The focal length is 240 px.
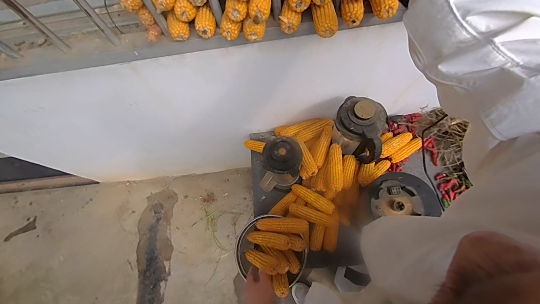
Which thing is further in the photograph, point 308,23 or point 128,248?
point 128,248

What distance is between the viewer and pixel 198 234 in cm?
140.5

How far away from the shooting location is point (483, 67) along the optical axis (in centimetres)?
23.9

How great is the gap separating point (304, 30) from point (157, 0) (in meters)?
0.317

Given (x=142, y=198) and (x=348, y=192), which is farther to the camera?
(x=142, y=198)

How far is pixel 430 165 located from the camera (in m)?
0.926

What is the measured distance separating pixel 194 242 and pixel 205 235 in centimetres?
7.1

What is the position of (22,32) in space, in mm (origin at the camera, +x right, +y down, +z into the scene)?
(-702, -338, 680)

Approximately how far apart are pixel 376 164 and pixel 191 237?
1091 millimetres

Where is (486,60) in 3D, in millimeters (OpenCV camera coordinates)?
(211, -89, 234)

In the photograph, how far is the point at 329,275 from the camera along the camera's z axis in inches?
48.07

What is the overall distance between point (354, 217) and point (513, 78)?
681mm

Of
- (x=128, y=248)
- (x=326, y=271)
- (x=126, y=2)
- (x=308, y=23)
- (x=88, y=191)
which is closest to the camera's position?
(x=126, y=2)

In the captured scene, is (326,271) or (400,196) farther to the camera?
(326,271)

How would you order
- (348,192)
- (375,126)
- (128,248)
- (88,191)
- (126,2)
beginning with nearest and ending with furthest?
(126,2), (375,126), (348,192), (128,248), (88,191)

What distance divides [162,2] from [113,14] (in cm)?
27.2

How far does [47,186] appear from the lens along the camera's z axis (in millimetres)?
1640

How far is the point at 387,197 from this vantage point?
71.9 centimetres

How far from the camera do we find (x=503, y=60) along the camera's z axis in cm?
22.7

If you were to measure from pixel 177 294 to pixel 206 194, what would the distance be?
550 millimetres

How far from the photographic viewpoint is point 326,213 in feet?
2.759

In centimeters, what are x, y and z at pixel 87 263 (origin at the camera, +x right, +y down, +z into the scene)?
(-107.6, 65.9, 141.5)

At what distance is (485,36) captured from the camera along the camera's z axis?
249mm
